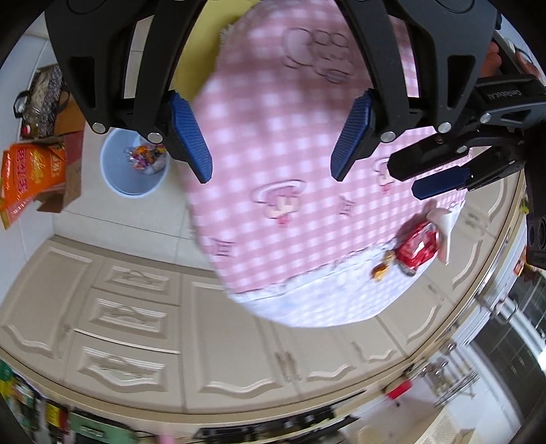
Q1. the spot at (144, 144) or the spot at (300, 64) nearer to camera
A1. the spot at (300, 64)

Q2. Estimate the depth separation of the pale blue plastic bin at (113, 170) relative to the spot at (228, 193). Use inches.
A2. 13.7in

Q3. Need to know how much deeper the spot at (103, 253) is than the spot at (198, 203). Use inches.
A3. 23.8in

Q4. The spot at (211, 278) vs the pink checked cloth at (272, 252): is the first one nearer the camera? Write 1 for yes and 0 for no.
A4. 0

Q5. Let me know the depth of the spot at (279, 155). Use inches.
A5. 7.6in

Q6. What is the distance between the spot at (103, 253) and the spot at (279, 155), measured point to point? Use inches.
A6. 41.2in

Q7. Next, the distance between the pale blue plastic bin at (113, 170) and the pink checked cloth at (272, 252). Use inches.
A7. 25.9in

